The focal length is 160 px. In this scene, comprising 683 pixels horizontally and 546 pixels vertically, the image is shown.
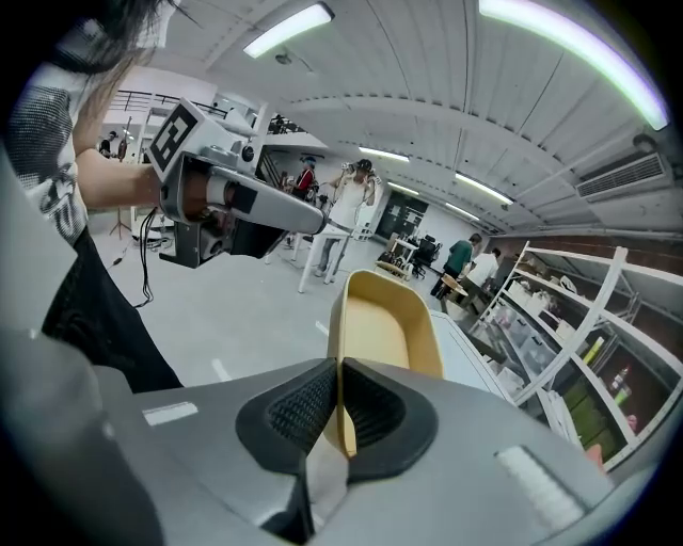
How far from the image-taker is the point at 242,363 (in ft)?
3.071

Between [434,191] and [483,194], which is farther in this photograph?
[434,191]

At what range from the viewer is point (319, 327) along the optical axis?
1529 millimetres

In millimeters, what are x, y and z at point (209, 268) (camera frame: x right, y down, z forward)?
(-1549, -78, 1593)

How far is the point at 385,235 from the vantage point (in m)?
5.837

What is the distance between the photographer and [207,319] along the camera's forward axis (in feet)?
3.540

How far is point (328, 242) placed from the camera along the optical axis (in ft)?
7.693

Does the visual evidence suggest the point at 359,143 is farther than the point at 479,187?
Yes

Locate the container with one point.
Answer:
(385, 319)

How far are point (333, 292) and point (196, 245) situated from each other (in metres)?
2.077

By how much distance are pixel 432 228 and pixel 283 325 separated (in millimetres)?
5932

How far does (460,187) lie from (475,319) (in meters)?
4.277

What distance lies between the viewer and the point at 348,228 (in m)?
2.176

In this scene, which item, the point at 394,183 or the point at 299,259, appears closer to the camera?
the point at 299,259

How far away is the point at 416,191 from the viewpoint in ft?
16.700

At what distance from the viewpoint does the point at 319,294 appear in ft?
6.648

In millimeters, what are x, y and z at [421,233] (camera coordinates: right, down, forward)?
(2949, -1544, 5499)

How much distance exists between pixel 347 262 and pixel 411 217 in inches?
143.22
